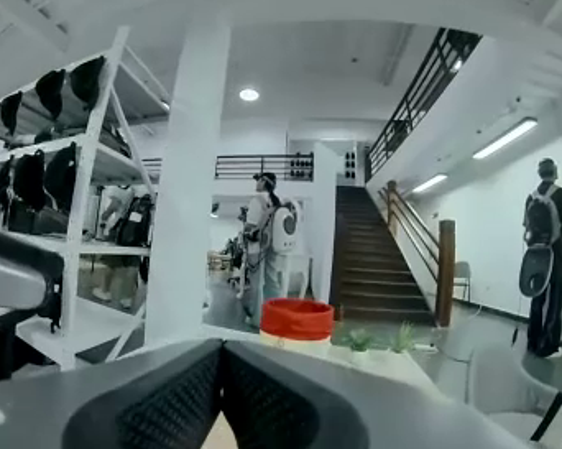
The container seen at (x=296, y=319) is at a depth of 0.540 meters.
From the viewpoint, the spot at (x=344, y=25) is farther than the spot at (x=79, y=132) by approximately 3.486 meters.
Between the spot at (x=225, y=191) and the spot at (x=132, y=74), the one that comes first in depth is the spot at (x=132, y=74).
